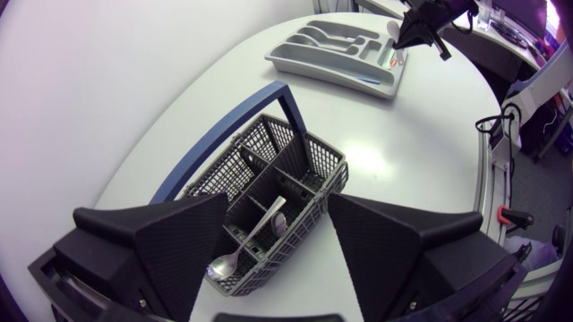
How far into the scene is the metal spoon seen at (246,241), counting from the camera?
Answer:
216mm
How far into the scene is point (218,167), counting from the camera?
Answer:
285mm
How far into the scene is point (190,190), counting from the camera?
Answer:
267mm
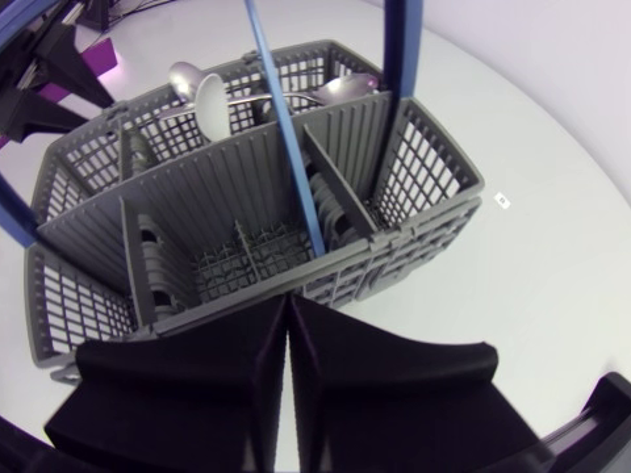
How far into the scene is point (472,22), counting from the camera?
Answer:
376mm
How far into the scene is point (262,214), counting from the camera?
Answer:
209mm
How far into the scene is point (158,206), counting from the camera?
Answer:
158mm
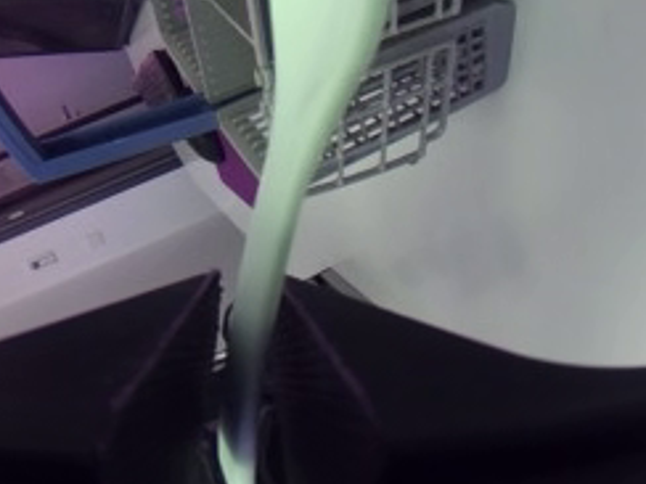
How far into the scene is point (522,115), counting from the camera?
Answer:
262mm
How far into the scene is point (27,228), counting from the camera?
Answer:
2641mm
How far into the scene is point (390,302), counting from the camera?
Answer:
534mm
